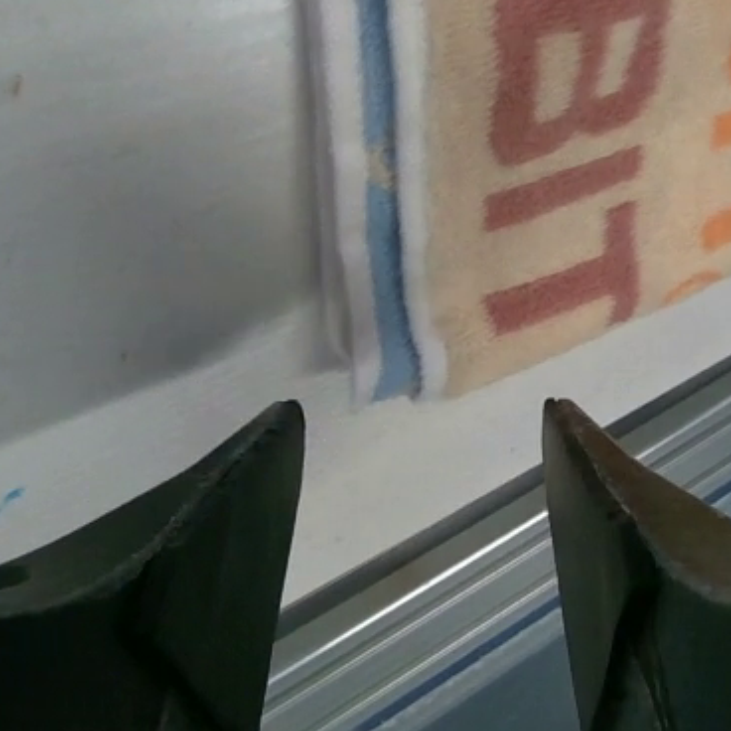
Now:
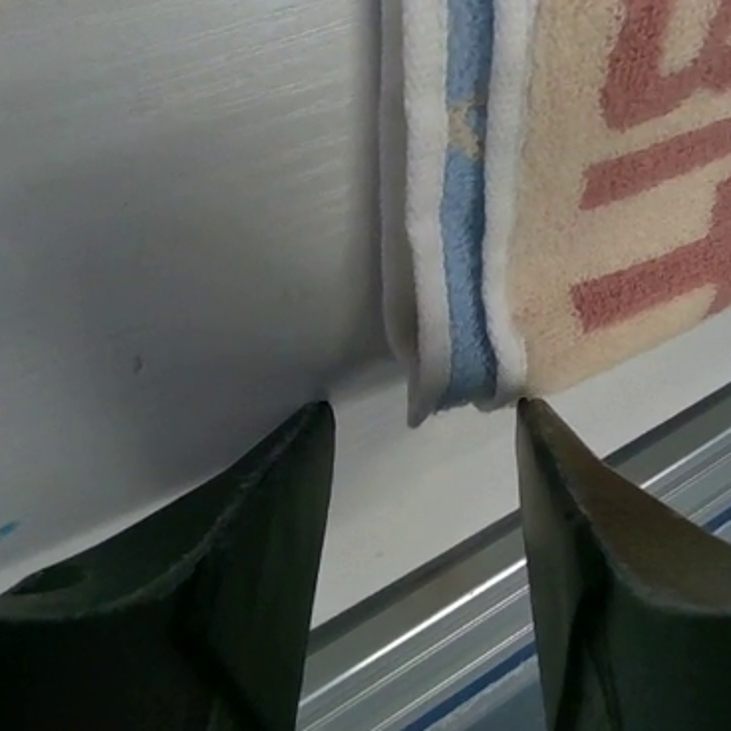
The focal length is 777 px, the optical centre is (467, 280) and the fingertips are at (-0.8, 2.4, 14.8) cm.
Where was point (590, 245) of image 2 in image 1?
[497, 261]
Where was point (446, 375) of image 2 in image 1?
[377, 370]
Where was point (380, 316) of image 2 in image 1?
[323, 317]
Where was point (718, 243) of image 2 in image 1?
[614, 260]
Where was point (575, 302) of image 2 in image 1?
[487, 310]
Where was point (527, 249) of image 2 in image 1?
[440, 263]
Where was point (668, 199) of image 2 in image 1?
[562, 223]
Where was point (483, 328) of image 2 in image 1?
[407, 330]
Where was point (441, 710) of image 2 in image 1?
[408, 699]
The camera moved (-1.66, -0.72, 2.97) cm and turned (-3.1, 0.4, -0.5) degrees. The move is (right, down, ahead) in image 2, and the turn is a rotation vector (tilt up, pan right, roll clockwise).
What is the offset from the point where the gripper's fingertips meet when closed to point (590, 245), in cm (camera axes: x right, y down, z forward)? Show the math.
Same point in image 1: (497, 261)
Lens distortion: small
Corrected for the turn = (497, 261) rotated by (3.1, -0.4, 0.5) degrees = (492, 219)
Shift in x = 492 - 590 = -98 px
Pixels from centre = 492 - 467 = 25 px
Depth = (focal length * move right - pixels from centre * move ahead) / shift = (777 * (-1.66) - 25 * 2.97) / (-98) = (-1289.82 - 74.25) / (-98) = -1364.07 / (-98) = 13.9 cm
Right of the camera = (x - centre x) * depth / focal length = (590 - 467) * 13.9 / 777 = 2.2 cm
Down from the camera = (y - centre y) * depth / focal length = (245 - 280) * 13.9 / 777 = -0.6 cm
From the fingertips = (right, down, depth) - fingertips = (2.2, -0.6, 13.9) - (-0.8, 2.4, 14.8) = (3.0, -3.0, -0.9) cm
Between the fingers? no
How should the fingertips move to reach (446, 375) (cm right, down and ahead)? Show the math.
Same point in image 1: (377, 370)
Lens distortion: small
Corrected for the turn = (377, 370) rotated by (3.1, -0.4, 0.5) degrees = (371, 327)
Shift in x = 371 - 446 = -75 px
Pixels from centre = 371 - 467 = -96 px
Depth = (focal length * move right - pixels from centre * move ahead) / shift = (777 * (-1.66) - (-96) * 2.97) / (-75) = (-1289.82 - (-285.12)) / (-75) = -1004.7 / (-75) = 13.4 cm
Right of the camera = (x - centre x) * depth / focal length = (446 - 467) * 13.4 / 777 = -0.4 cm
Down from the camera = (y - centre y) * depth / focal length = (375 - 280) * 13.4 / 777 = 1.6 cm
From the fingertips = (right, down, depth) - fingertips = (-0.4, 1.6, 13.4) - (-0.8, 2.4, 14.8) = (0.4, -0.8, -1.4) cm
Between the fingers? maybe
